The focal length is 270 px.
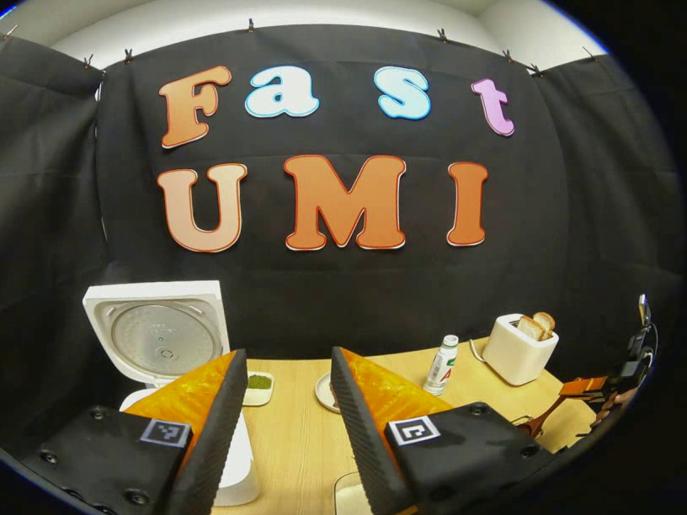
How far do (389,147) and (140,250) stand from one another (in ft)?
3.142

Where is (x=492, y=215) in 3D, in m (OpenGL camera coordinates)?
(0.546, 0.155, -0.853)

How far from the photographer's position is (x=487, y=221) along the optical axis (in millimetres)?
855

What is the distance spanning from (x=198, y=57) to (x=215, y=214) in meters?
0.710

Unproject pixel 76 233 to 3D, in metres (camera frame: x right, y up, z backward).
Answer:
(-0.883, 0.079, -0.566)

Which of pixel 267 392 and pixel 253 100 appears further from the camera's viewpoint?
pixel 253 100

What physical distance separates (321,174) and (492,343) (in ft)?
2.528

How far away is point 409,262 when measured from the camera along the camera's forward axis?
857 millimetres

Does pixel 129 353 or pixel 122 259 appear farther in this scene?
pixel 122 259

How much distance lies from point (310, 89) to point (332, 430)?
106.4 cm

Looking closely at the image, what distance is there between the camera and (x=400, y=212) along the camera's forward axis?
815mm

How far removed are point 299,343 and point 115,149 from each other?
3.556ft

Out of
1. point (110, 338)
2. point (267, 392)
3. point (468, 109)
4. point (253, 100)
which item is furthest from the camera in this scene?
point (468, 109)

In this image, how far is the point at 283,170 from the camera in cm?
73.9

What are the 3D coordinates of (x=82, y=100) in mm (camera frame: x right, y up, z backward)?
(-968, 709, -484)

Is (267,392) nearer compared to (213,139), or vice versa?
(267,392)

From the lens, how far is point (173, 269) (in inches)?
31.75

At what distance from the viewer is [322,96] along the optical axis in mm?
702

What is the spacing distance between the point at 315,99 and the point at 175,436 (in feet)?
2.943

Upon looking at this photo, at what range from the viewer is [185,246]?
2.594ft

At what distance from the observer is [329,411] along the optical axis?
56.5cm

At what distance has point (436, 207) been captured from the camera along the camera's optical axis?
0.825 meters

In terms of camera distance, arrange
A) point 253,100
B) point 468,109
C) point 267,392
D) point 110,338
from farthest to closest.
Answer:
point 468,109
point 253,100
point 267,392
point 110,338
